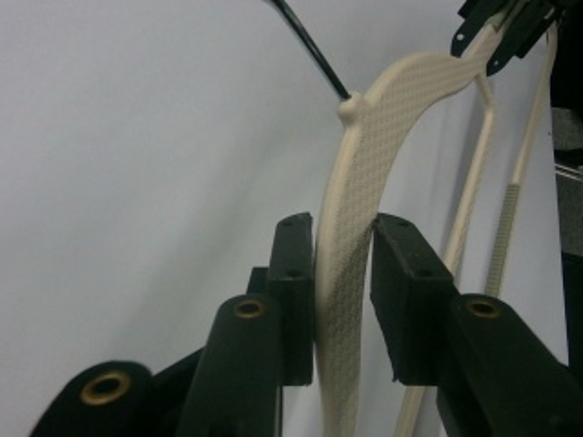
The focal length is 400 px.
[INFO] farther from lens, the surface at <512, 122> or the surface at <310, 414>: the surface at <512, 122>
[INFO] measured distance the surface at <434, 166> to the surface at <399, 354>: 187 mm
[INFO] camera depth of the surface at <399, 354>: 78 mm
[INFO] camera-nearest of the surface at <286, 30> and the surface at <434, 166>: the surface at <434, 166>
